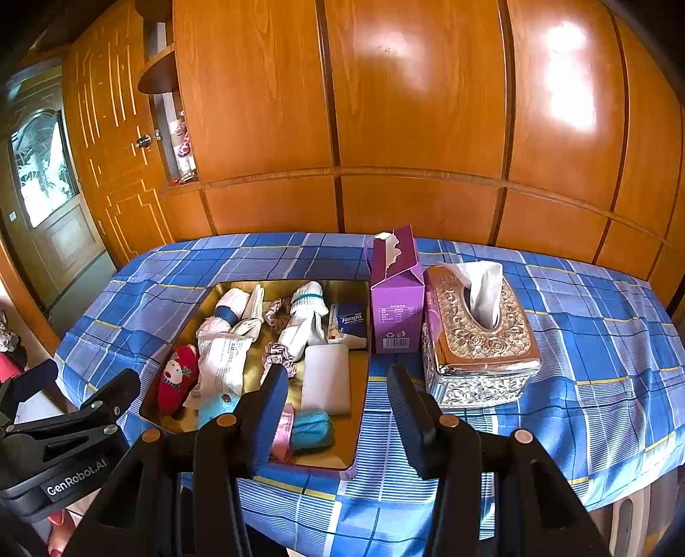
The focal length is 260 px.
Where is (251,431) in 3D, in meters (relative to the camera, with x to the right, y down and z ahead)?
(-0.028, 0.044, 0.076)

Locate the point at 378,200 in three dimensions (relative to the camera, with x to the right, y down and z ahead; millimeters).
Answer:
(99, -228, 574)

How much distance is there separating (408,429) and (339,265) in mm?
459

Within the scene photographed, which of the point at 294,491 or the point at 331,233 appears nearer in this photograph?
the point at 294,491

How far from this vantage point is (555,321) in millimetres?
359

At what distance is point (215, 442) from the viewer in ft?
0.221

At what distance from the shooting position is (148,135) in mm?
852

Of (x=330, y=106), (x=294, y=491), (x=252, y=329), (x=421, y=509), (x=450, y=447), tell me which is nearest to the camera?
(x=450, y=447)

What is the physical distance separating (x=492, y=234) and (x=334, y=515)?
654 millimetres

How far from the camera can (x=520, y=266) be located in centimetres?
48.5

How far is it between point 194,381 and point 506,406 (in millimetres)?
426

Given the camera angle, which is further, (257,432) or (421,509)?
(421,509)

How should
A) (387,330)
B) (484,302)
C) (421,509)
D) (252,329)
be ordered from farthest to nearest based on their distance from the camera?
(252,329) → (387,330) → (484,302) → (421,509)

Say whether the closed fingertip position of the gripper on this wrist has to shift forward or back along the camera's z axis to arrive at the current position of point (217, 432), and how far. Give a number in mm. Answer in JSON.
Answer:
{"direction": "back", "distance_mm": 57}

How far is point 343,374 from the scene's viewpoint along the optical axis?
0.317 meters

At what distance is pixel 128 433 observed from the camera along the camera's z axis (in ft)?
0.900

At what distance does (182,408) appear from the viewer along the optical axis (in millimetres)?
305

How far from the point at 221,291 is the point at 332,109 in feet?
1.424

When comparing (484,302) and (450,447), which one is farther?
(484,302)

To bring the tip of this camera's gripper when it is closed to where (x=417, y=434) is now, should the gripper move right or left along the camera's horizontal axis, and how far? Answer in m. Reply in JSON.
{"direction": "right", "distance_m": 0.025}

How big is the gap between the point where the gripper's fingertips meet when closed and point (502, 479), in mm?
92

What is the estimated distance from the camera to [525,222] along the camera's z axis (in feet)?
1.671

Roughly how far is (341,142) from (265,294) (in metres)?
0.362

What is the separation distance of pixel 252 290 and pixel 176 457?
0.401 meters

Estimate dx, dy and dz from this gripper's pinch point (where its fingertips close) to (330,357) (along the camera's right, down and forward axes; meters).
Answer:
(-0.008, 0.040, 0.207)

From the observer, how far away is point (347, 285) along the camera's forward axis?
16.20 inches

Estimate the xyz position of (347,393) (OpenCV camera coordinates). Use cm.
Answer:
(1.4, 11.2, 29.6)
